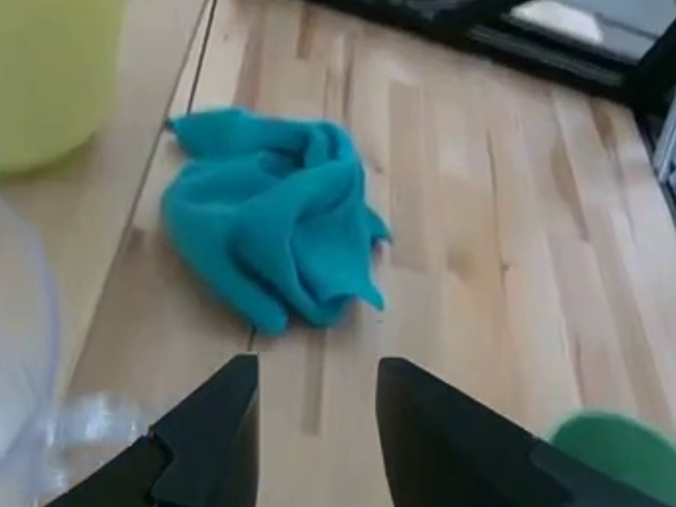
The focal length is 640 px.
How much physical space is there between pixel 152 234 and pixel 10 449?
0.807 feet

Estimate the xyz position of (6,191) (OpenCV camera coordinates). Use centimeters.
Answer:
(-10.9, -2.1, 19.9)

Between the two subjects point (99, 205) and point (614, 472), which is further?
point (614, 472)

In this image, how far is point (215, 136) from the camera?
43.6 centimetres

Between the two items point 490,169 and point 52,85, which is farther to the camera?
point 490,169

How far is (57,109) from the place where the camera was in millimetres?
185

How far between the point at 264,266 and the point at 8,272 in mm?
185

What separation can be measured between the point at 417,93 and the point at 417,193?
0.128 meters

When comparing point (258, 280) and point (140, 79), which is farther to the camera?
point (258, 280)

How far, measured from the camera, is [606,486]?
67mm

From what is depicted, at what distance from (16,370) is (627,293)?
47.0 cm

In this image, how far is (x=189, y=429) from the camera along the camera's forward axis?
7.4 centimetres

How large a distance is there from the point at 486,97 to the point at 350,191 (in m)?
0.266

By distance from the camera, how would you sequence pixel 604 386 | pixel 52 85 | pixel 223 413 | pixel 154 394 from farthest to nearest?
pixel 604 386
pixel 154 394
pixel 52 85
pixel 223 413

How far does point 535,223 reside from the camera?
53.3 centimetres

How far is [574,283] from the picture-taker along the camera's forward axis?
0.504 metres

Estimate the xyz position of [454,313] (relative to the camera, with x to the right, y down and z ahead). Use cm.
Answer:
(7.7, 4.1, 44.2)

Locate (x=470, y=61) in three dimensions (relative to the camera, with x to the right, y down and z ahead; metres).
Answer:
(0.128, -0.188, 0.649)

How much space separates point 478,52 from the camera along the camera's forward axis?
0.657m

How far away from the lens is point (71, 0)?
0.160 metres

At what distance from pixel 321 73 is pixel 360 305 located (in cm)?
23.4

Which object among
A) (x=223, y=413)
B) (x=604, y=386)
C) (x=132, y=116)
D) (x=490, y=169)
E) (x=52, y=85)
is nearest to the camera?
(x=223, y=413)

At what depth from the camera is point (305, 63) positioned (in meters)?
0.554
